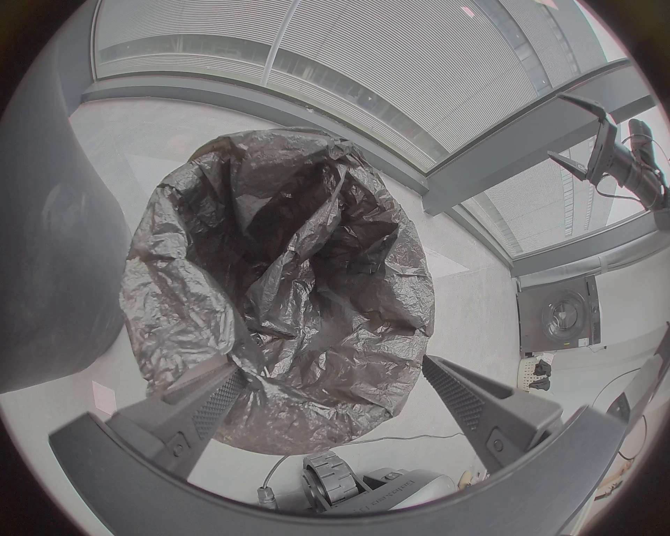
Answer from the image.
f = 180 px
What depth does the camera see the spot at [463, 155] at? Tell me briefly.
Approximately 47.2 cm.
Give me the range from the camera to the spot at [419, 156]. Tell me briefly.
57.1 cm from the camera.
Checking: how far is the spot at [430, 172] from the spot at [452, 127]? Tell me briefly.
Around 19.3 cm.
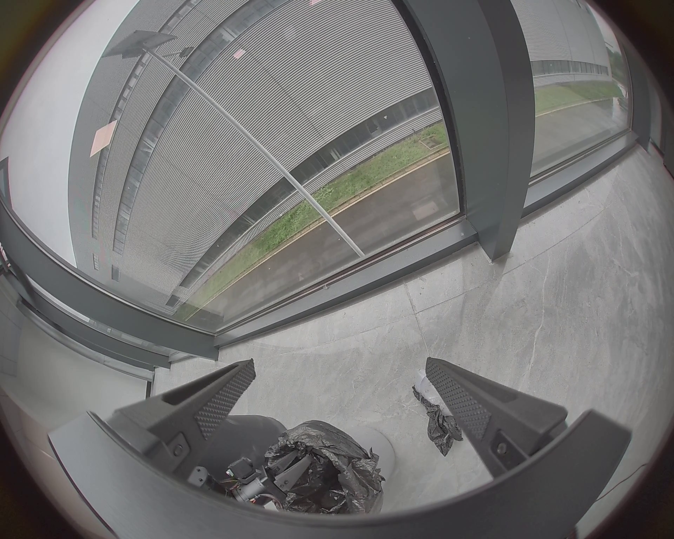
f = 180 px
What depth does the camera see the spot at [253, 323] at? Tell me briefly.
Approximately 82.8 cm.
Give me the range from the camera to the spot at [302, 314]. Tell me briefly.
69.7 cm from the camera.
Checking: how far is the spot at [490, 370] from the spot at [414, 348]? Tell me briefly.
Around 20.4 cm.
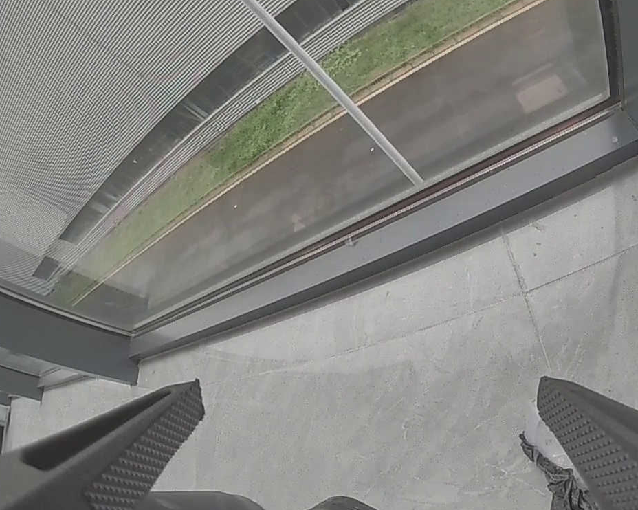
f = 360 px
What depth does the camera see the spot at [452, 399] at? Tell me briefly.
Approximately 49.1 cm.
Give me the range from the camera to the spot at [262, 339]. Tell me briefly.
80.5 cm from the camera.
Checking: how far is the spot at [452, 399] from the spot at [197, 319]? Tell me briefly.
Around 66.7 cm.
